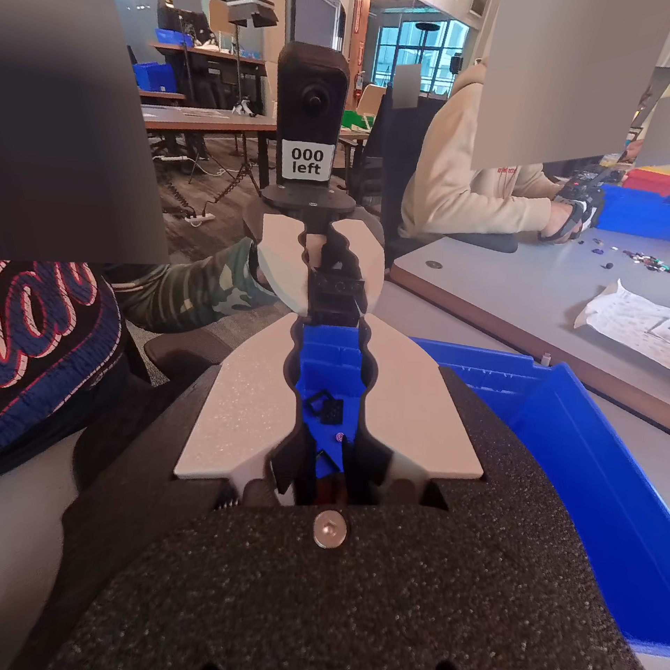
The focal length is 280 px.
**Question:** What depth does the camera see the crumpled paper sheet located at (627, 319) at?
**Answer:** 505 mm

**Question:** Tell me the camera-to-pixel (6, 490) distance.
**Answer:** 246 mm

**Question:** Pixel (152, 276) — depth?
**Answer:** 354 mm

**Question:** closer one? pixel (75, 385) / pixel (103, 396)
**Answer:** pixel (75, 385)

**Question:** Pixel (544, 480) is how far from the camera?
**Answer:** 62 mm

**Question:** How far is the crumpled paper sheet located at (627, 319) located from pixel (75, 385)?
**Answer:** 800 mm

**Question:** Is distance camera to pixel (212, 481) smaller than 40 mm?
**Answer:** no

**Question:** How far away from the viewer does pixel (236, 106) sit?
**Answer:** 2115 mm

